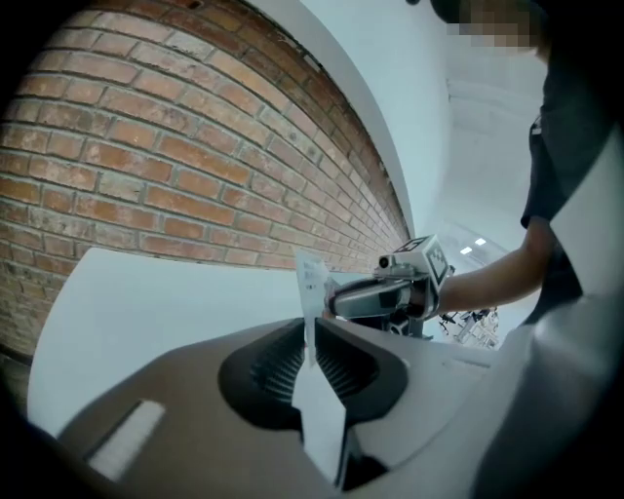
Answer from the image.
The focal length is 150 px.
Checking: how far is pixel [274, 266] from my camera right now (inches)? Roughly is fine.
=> Its depth is about 23 inches.
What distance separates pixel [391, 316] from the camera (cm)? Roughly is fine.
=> Close to 18 centimeters.
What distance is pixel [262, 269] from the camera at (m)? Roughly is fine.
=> Depth: 0.54 meters.
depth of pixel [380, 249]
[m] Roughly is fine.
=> 1.35 meters or so.
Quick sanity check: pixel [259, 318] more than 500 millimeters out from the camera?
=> no
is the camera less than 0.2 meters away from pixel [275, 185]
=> no
